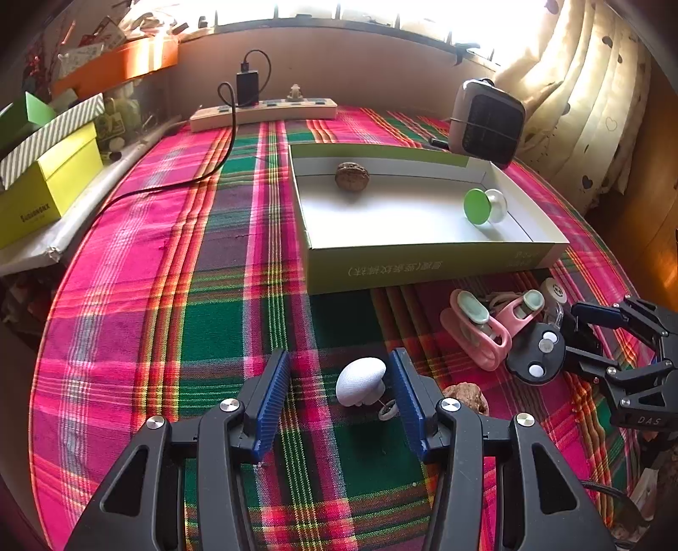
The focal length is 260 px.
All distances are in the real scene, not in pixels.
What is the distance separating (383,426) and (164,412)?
109 mm

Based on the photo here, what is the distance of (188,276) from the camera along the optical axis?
150 millimetres

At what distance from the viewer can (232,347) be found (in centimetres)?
12.6

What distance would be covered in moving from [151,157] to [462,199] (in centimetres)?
41.2

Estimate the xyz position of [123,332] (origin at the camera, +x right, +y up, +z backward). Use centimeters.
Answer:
(-13.2, -2.7, -11.9)

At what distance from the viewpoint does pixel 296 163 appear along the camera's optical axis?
221 mm

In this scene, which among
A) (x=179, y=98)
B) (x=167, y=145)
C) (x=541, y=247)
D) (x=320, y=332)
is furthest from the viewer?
(x=179, y=98)

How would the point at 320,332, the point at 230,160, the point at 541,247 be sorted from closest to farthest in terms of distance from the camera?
the point at 320,332 → the point at 541,247 → the point at 230,160

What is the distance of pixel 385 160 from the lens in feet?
0.772

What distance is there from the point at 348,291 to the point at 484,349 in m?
0.085

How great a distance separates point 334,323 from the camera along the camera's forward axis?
0.142 m

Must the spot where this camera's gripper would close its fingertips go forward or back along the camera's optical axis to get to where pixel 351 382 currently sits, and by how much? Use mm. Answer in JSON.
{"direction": "back", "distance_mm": 29}

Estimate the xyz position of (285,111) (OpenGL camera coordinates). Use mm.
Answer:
(-87, 290, -352)

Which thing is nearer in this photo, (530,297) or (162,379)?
(162,379)

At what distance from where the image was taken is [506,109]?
24.9cm

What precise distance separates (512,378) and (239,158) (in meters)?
0.325

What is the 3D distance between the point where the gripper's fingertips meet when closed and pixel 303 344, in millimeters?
19

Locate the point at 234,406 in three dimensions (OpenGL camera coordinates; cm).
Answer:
(-3.4, -3.8, -7.4)

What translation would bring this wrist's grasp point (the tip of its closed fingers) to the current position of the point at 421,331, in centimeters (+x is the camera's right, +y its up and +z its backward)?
(4.8, 1.0, -1.3)

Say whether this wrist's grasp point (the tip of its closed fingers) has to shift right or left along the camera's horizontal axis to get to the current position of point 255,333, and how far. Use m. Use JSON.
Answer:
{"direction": "left", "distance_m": 0.044}

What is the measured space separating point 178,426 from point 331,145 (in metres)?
0.236

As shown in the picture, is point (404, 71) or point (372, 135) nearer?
point (372, 135)

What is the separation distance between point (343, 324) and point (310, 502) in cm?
9.3

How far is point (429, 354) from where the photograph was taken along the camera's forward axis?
0.134 m

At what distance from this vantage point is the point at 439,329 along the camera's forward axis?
14.5 centimetres

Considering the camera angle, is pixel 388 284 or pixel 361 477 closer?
pixel 361 477

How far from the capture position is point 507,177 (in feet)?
0.763
